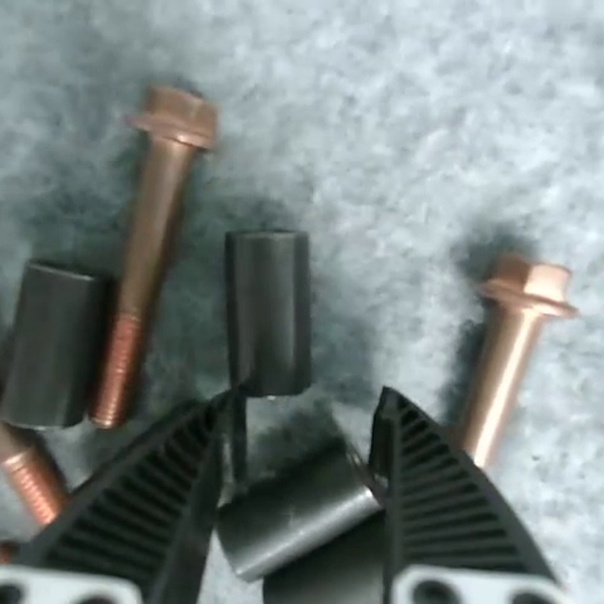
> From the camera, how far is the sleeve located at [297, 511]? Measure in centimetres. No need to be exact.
approx. 12 centimetres
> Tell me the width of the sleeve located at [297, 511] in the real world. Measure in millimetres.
approx. 16 millimetres
